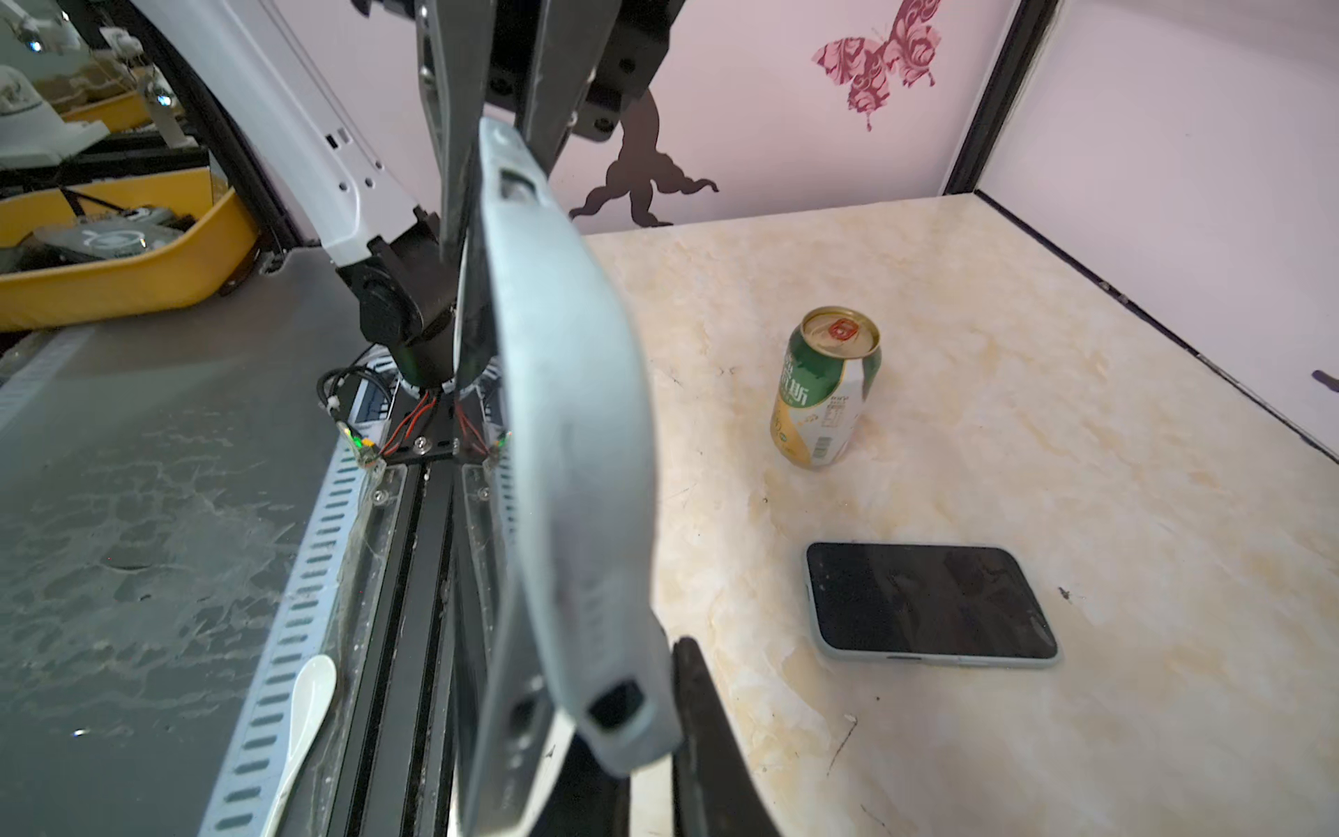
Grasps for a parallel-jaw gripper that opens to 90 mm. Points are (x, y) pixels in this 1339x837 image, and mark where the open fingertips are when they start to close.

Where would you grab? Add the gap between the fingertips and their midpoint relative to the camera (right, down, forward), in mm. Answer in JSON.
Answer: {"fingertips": [[773, 352], [888, 386]], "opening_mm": 85, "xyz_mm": [134, -20, 351]}

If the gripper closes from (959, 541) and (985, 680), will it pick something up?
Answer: Yes

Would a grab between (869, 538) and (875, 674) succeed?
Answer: Yes

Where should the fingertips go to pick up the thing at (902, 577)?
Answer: [[897, 537], [941, 680]]

